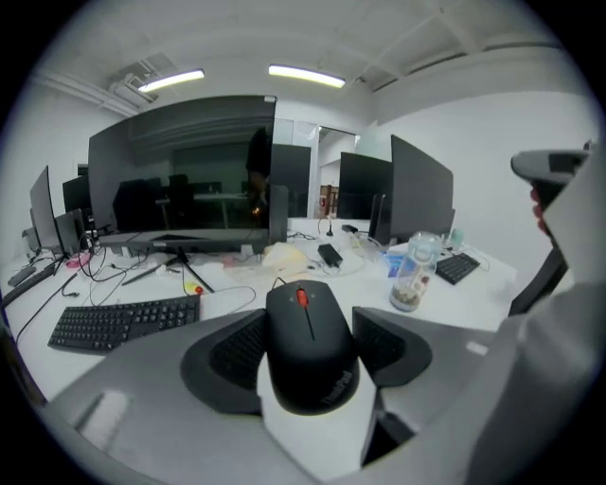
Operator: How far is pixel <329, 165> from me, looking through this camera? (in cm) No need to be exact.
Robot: 287cm
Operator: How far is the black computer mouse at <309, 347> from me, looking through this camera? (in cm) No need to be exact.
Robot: 8cm
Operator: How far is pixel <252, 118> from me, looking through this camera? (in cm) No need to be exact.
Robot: 24cm
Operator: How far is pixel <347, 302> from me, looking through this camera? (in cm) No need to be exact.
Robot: 31cm
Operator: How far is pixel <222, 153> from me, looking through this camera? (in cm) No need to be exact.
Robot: 25cm
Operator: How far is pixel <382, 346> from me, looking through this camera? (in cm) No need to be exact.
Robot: 7cm
